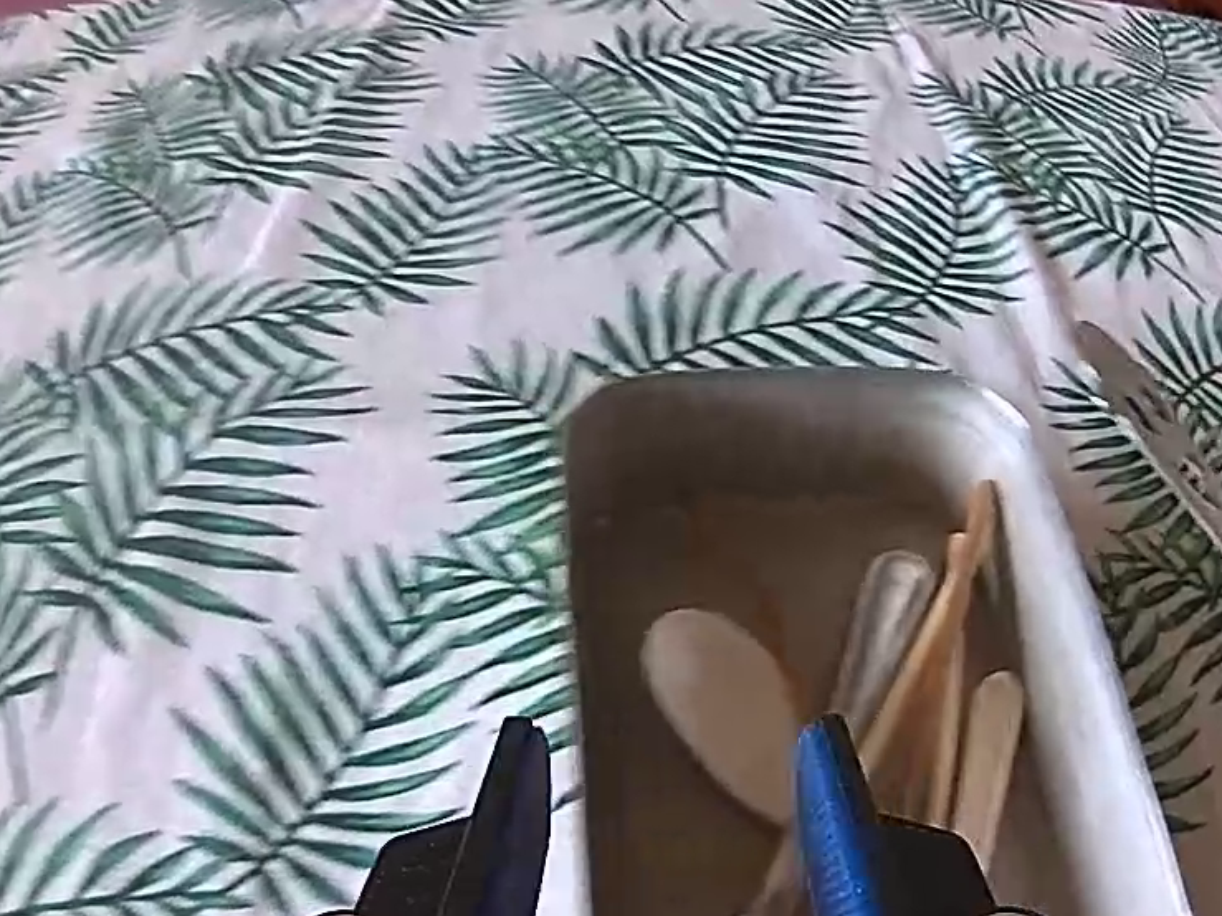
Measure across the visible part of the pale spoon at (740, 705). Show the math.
Actual size ≈ 3.1 cm
Endpoints: (685, 750), (781, 673)
Size in the image = √((781 - 685)² + (750 - 673)²) = 123 px
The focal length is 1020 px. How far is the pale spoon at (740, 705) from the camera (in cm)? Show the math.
Depth = focal length · actual size / size in the image = 1020 · 3.1 / 123 = 25.7 cm
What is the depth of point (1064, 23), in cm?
54.3
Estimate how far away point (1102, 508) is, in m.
0.31
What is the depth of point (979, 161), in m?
0.43
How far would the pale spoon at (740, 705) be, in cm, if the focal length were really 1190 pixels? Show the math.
Depth = focal length · actual size / size in the image = 1190 · 3.1 / 123 = 30.0 cm
